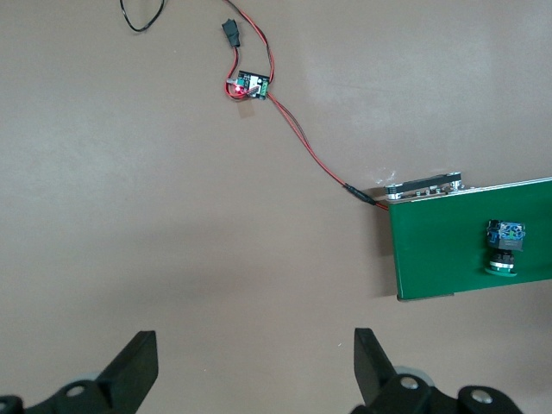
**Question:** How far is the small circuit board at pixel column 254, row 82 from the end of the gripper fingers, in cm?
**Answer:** I'd put it at 43.9 cm.

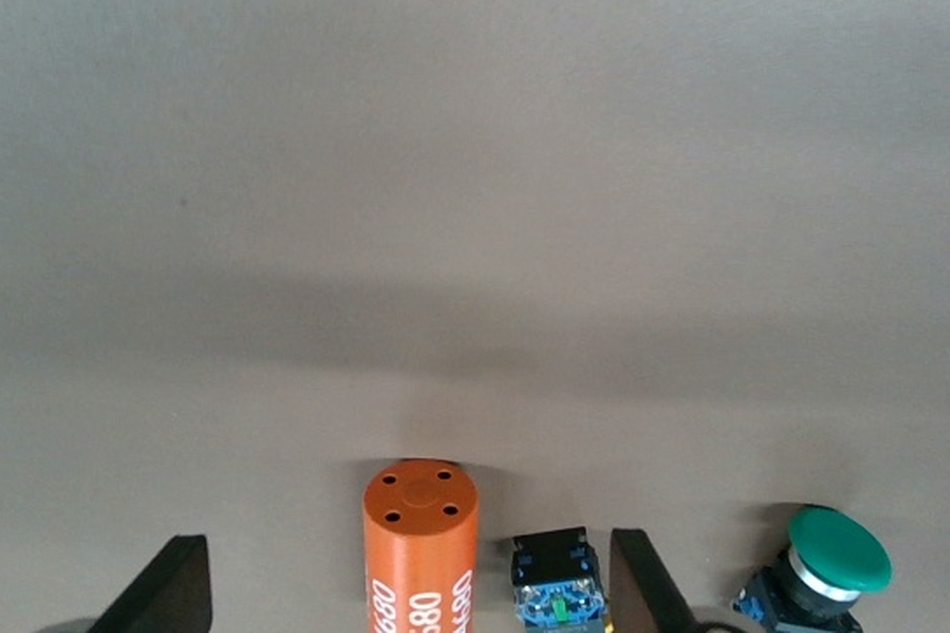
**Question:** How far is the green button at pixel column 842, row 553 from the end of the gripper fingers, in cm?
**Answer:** I'd put it at 19.3 cm.

